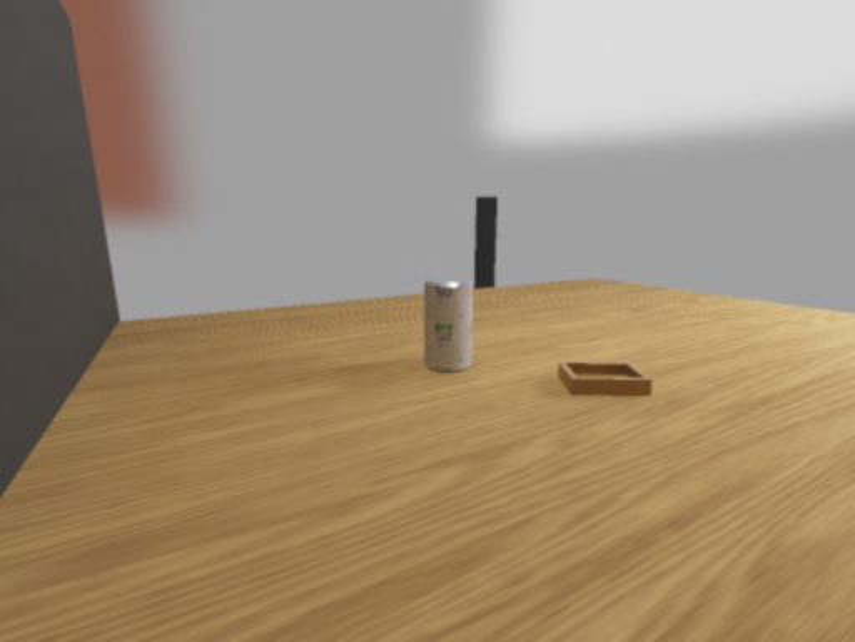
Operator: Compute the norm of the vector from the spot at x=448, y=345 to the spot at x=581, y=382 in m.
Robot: 0.170
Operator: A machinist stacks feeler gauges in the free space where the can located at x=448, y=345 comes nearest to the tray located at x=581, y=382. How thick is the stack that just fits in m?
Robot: 0.116
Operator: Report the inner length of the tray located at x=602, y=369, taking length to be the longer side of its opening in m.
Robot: 0.079
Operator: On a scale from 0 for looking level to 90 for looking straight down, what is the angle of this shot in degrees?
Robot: 13
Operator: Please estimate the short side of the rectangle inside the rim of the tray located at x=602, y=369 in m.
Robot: 0.050
